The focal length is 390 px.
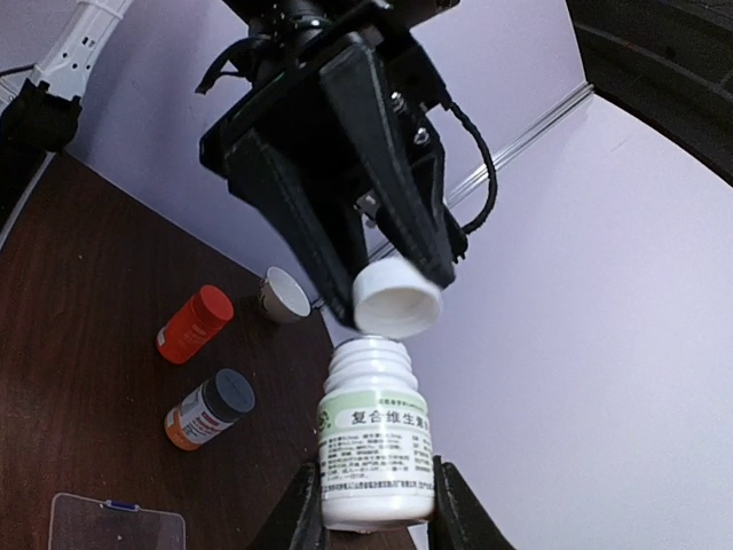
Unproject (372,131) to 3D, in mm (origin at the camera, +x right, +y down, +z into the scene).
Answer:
(0, -42, 111)

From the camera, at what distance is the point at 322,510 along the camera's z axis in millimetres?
74

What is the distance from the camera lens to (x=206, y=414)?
0.345 m

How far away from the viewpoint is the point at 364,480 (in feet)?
0.239

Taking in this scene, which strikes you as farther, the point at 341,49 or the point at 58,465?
the point at 58,465

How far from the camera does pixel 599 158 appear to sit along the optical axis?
0.770 m

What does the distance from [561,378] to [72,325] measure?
752mm

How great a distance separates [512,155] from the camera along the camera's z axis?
90.2 centimetres

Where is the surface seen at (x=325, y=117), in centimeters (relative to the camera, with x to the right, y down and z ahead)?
(-1.6, -5.4, 12.9)

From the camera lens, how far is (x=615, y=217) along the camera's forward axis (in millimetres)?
698

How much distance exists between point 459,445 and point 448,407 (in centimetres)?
8.1

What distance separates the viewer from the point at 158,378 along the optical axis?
0.410 m

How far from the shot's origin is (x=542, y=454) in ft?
1.944

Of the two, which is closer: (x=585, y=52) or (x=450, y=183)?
(x=450, y=183)

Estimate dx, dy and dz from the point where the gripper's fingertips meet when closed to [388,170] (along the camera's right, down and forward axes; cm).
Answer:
(0.3, -8.4, 1.7)

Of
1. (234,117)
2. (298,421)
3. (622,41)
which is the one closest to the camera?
(234,117)

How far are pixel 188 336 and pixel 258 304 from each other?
0.287 m

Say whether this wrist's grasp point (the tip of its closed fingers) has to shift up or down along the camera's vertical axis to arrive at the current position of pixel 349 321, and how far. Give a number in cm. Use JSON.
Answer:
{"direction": "up", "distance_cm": 4.0}

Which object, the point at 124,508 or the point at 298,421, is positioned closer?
the point at 124,508

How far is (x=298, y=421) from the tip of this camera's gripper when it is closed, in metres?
0.551

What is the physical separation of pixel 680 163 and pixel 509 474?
748 millimetres

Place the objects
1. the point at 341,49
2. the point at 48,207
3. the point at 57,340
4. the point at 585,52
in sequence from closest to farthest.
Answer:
the point at 341,49 → the point at 57,340 → the point at 48,207 → the point at 585,52

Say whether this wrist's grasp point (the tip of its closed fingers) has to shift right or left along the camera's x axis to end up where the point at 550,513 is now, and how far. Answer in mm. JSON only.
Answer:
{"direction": "right", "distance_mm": 305}

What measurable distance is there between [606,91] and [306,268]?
3562 millimetres

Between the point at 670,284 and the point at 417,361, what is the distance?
21.46 inches

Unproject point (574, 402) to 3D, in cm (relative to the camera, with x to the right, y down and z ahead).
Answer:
(36.1, 23.3, 60.4)

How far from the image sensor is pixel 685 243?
0.591 m
